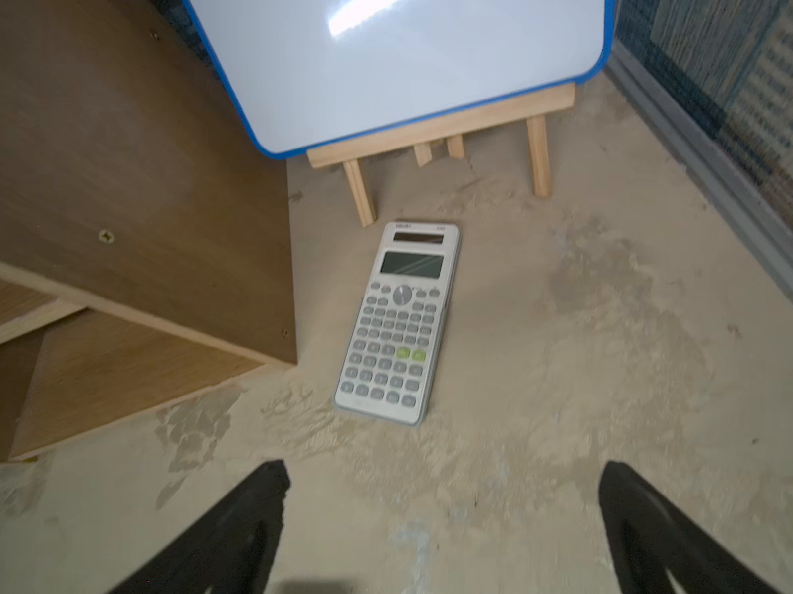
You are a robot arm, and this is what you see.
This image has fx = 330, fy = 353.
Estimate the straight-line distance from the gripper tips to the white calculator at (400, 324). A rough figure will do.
Approximately 20 cm
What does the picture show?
A white calculator lies on a worn beige surface, near a small whiteboard on a wooden stand and a brown wooden panel, with dark gripper fingers at the bottom edge.
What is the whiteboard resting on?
A small wooden easel
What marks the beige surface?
Irregular, darker blotchy patches
